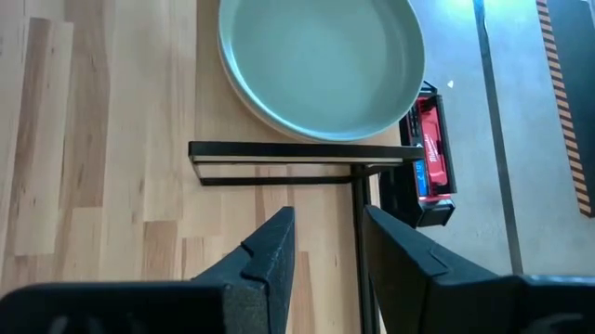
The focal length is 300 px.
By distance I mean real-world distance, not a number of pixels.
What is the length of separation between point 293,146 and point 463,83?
5.882ft

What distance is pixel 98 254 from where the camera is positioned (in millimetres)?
341

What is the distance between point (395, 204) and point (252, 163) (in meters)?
0.973

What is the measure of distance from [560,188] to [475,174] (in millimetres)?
632

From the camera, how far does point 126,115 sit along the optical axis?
0.373 metres

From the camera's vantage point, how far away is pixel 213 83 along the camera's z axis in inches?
10.31

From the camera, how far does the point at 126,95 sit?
0.377 meters

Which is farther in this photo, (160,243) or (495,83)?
(495,83)

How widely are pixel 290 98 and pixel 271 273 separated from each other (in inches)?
8.26

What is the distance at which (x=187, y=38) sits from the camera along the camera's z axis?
411 millimetres

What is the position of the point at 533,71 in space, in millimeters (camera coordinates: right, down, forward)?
(1467, -609, 1888)

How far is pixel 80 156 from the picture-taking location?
351 mm

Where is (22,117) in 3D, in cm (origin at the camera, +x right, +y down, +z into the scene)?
(-32.0, -5.8, 34.1)

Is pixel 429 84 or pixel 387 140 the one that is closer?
pixel 387 140

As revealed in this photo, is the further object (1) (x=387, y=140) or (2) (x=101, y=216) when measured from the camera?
(2) (x=101, y=216)

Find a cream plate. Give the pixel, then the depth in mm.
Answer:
(244,93), 230 mm

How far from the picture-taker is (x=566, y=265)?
169.5 cm

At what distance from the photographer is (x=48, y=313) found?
35mm
